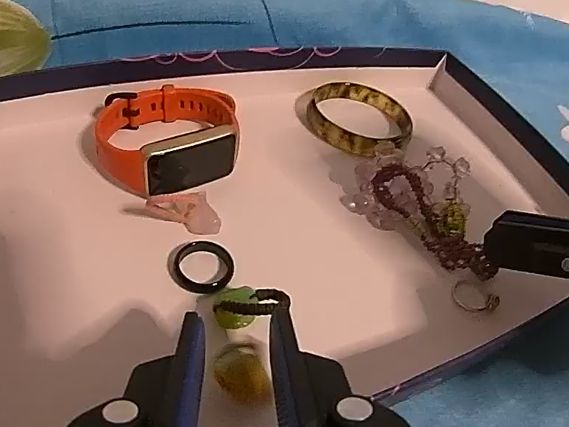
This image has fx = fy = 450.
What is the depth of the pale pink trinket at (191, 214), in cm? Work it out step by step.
Actual span ≈ 2.4 cm
Endpoints: (156, 218), (216, 212)
Span in pixels = √((216 − 156)² + (218 − 212)²) = 60 px
Depth = focal length × actual span / span in pixels = 450 × 2.4 / 60 = 18.0 cm
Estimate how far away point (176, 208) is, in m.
0.181
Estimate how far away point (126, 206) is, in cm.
18.4
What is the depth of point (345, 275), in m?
0.173
